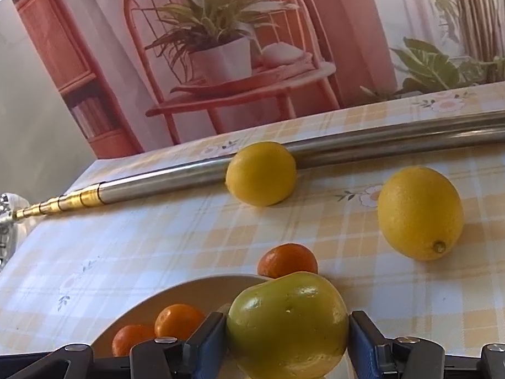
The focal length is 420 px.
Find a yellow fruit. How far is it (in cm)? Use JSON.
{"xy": [418, 204], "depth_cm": 23.4}
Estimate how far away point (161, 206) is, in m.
0.446
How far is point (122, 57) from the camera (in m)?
0.849
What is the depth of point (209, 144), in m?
0.543
